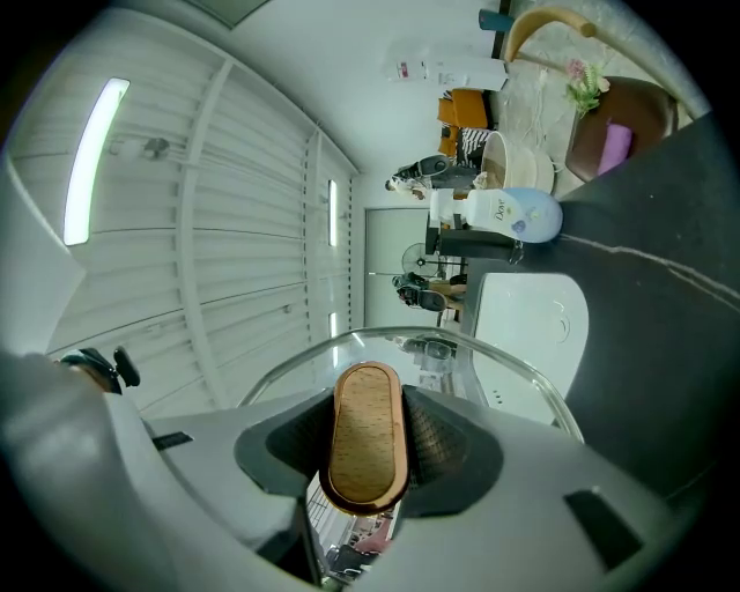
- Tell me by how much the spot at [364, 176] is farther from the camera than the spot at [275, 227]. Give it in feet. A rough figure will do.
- 6 ft.
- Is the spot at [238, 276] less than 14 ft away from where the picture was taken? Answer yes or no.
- Yes.
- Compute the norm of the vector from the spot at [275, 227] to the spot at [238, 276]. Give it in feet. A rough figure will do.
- 3 ft.
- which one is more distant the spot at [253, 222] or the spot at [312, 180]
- The spot at [312, 180].
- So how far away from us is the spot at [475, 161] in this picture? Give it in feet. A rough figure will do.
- 7 ft.
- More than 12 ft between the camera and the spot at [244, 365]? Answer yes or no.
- No.
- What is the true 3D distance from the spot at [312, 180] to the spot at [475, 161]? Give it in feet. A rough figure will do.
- 9 ft.
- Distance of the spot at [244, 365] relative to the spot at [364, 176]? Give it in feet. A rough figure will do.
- 16 ft.
